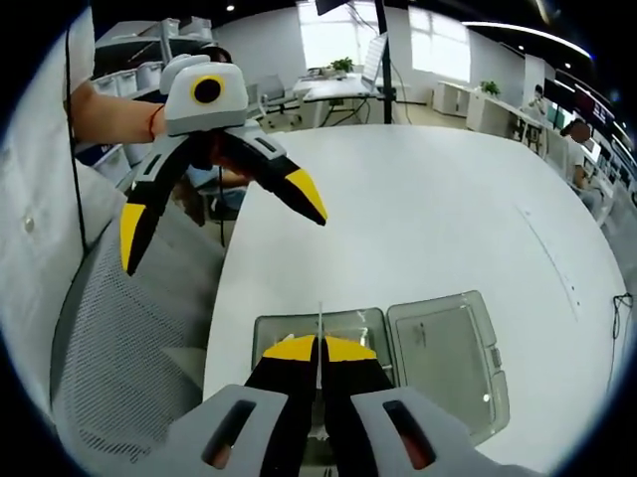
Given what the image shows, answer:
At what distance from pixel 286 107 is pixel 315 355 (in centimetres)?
475.3

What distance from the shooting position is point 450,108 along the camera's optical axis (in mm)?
3057

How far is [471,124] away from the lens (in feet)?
8.124

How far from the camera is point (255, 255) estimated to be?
29.1 cm

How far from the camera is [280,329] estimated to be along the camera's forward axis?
0.181m

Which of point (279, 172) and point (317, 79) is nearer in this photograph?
point (279, 172)

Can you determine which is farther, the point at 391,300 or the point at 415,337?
the point at 391,300

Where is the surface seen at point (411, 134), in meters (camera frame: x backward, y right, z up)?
(-0.541, 0.284, 0.333)

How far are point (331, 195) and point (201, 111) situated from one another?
26.4 centimetres

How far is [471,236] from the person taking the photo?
268 mm

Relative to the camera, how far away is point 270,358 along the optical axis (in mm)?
80

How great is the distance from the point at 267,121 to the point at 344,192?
3797mm

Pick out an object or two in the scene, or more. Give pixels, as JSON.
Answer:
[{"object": "thin clear divider", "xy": [318, 322]}]

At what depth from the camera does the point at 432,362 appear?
0.487 ft

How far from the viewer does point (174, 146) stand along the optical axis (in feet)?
0.446

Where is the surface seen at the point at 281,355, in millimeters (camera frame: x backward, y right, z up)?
(-84, -17, -51)

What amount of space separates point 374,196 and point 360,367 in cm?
31.6

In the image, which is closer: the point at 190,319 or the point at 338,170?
the point at 190,319
